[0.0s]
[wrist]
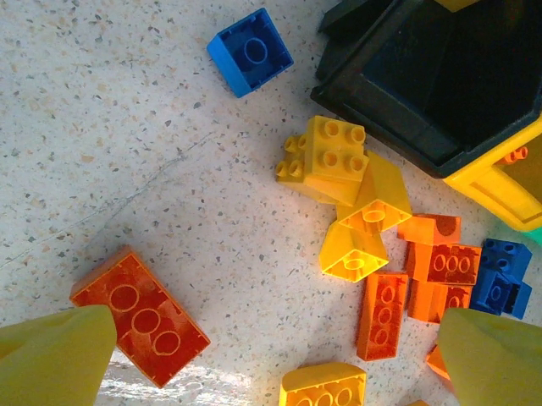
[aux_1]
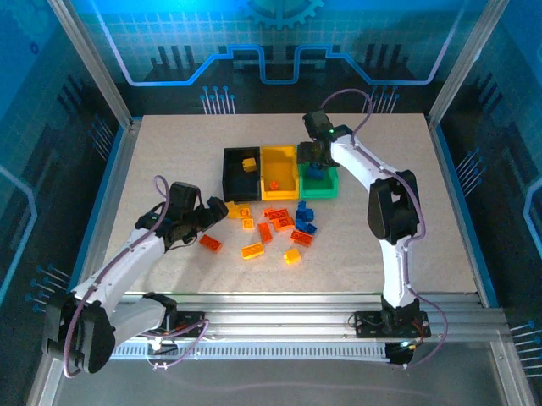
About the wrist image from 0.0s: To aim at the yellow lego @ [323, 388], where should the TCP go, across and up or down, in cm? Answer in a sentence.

You'd go 3.2 cm right and 13.1 cm down.

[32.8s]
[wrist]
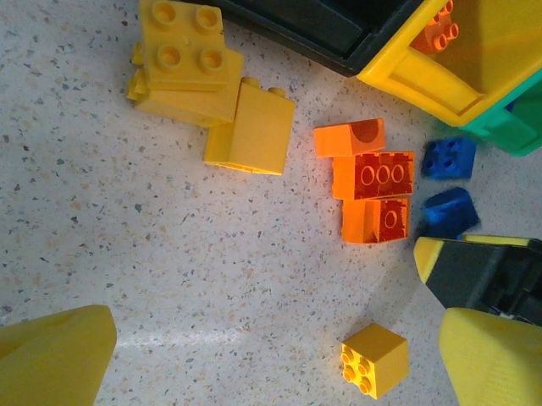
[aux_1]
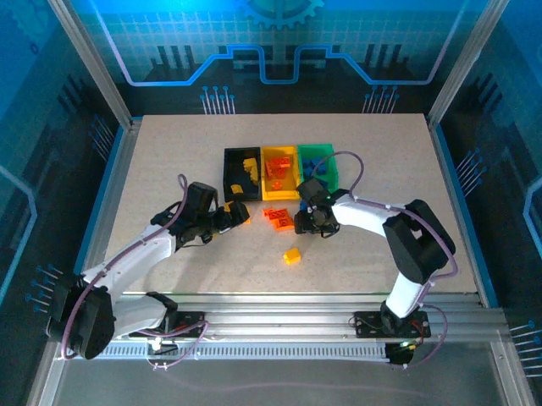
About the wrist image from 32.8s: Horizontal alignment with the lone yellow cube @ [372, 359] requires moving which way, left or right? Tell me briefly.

Right.

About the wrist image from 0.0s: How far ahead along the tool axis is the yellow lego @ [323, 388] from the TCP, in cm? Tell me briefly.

Looks like 6.7 cm.

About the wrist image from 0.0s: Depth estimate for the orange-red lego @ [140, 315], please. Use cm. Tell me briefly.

15.5 cm, roughly.

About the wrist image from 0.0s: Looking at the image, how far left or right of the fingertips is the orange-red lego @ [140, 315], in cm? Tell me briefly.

About 6.4 cm left.

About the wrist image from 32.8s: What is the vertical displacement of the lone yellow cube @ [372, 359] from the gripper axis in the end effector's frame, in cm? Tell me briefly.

Around 13.3 cm down, I think.

